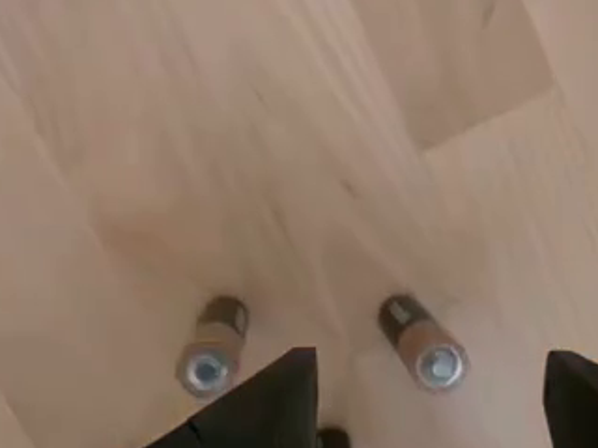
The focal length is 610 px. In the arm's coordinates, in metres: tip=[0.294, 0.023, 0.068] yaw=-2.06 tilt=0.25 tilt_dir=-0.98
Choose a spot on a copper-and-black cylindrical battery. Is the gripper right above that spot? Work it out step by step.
Copper-and-black cylindrical battery: at (432, 353)
Spot straight below the gripper: (385, 292)
Gap right in the picture ≈ 0.006 m
Gap up in the picture ≈ -0.006 m
Picture right, in the arm's axes = (cos(yaw), sin(yaw)) = (cos(-2.06), sin(-2.06)) = (-0.470, -0.883)
Picture up, in the arm's axes = (-sin(yaw), cos(yaw)) = (0.883, -0.470)
Move = gap right · picture right + gap up · picture up = 0.006 · (-0.470, -0.883) + (-0.006) · (0.883, -0.470) = (-0.008, -0.002) m
New position = tip + move = (0.294, 0.023) + (-0.008, -0.002) = (0.286, 0.021) m
Distance to move = √((-0.008)² + (-0.002)²) = 0.008 m
Lined up (within 0.02 m)? 0.008 < 0.02, so yes
